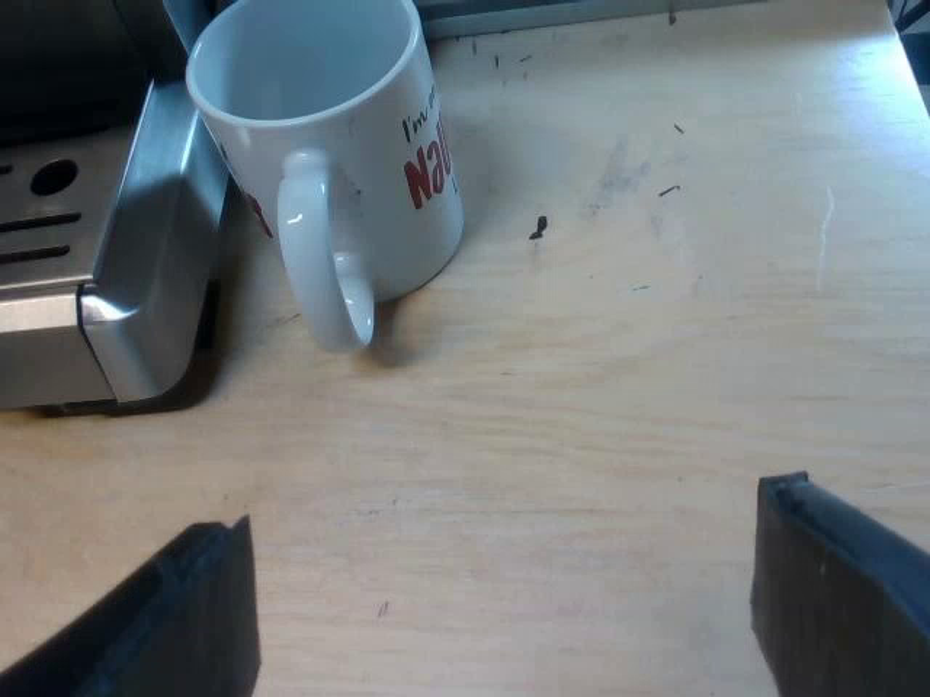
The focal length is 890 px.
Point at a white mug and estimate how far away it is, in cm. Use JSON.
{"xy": [329, 153], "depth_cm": 28.8}
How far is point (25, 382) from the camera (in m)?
0.322
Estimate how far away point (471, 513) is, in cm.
29.9
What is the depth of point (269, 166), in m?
0.294
